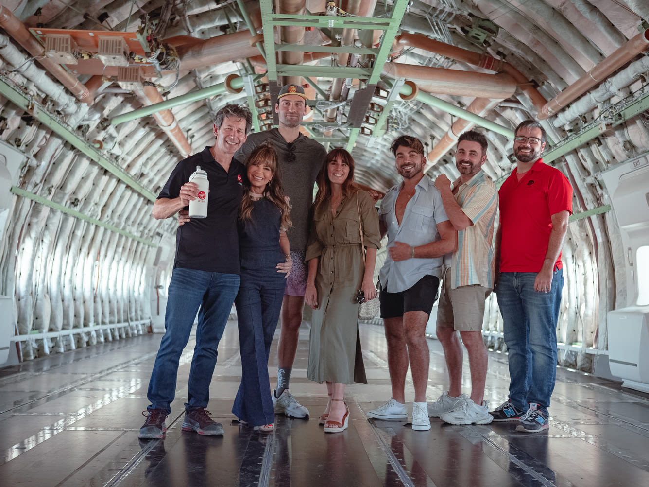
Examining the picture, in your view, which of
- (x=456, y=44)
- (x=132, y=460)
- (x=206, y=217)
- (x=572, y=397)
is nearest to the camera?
(x=132, y=460)

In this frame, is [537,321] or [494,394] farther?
[494,394]

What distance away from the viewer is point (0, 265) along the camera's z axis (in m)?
7.32

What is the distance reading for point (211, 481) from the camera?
100 inches

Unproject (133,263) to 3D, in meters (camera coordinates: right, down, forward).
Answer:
(-4.51, 0.46, 13.55)

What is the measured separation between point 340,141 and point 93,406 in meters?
6.76

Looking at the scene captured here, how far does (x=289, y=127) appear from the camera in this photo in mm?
4265

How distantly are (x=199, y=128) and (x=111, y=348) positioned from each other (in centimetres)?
465

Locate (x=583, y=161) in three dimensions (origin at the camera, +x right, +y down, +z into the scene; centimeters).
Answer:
(346, -110, 751)

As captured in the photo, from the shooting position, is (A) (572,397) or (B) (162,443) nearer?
(B) (162,443)

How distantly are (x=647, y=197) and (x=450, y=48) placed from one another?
330 centimetres

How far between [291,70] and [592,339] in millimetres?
5376

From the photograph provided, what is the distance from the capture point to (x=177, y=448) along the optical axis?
3.12 metres

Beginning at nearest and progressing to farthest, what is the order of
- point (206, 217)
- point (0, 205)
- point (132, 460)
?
point (132, 460)
point (206, 217)
point (0, 205)

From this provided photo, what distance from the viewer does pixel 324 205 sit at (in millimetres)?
4064

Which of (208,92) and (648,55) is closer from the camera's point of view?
(648,55)

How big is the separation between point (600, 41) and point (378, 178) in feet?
32.8

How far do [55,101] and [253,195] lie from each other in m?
4.70

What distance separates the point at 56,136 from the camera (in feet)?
24.9

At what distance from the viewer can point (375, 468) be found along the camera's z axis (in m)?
2.81

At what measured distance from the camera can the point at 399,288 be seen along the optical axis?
3.95 m

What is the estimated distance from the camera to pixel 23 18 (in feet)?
19.1

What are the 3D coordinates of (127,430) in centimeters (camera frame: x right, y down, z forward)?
(-123, 117, 358)
